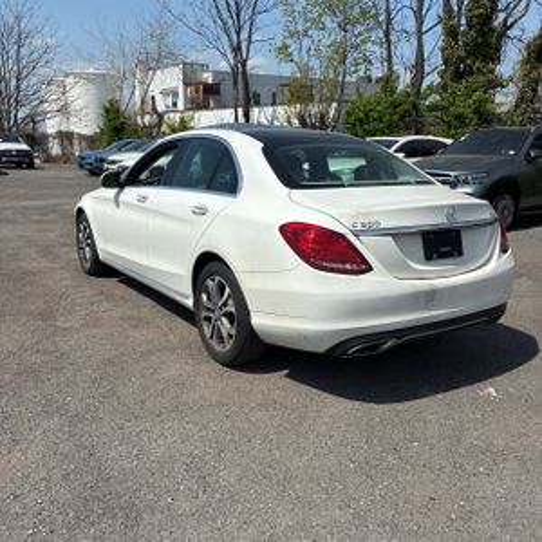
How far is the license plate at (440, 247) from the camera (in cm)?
292.2
